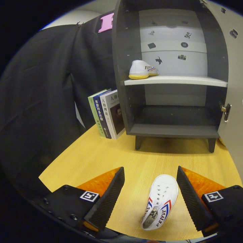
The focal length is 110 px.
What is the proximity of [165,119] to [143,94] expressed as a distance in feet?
0.384

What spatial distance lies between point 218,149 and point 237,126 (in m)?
0.127

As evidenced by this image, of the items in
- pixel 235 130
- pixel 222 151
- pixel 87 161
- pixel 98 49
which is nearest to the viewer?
pixel 235 130

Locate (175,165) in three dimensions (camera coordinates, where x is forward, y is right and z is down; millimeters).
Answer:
(181, 99, 98)

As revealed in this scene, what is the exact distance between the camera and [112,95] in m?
0.263

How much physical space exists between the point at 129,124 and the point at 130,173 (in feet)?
0.370

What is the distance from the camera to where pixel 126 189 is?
166mm

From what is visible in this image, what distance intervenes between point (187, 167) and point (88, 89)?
52.3 cm

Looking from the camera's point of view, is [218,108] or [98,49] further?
[98,49]

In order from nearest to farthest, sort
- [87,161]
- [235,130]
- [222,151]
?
1. [235,130]
2. [222,151]
3. [87,161]

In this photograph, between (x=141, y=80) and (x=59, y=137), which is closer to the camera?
(x=141, y=80)

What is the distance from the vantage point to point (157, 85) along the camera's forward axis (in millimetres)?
295

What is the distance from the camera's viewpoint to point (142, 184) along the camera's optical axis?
0.545ft

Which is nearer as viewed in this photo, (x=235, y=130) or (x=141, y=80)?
(x=235, y=130)

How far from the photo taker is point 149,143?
258mm

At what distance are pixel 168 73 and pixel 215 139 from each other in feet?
0.742

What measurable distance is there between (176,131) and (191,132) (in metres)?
0.029

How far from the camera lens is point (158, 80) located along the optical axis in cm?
15.8

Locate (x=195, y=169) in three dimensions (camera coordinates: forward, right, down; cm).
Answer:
(15.3, 13.0, 10.6)

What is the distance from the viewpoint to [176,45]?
202 millimetres

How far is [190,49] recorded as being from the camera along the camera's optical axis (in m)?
0.190

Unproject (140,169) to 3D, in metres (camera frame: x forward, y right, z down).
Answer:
(0.197, 0.033, 0.109)

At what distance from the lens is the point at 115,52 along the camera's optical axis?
0.508ft
